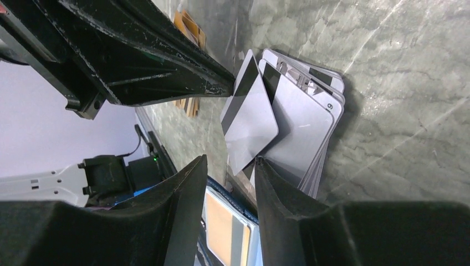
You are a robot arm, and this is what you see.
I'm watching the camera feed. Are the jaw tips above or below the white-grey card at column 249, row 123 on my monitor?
The jaw tips appear below the white-grey card at column 249, row 123 in the frame.
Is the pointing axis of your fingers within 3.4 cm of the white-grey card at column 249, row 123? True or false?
True
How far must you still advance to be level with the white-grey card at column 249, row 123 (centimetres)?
Around 2.0 cm forward.
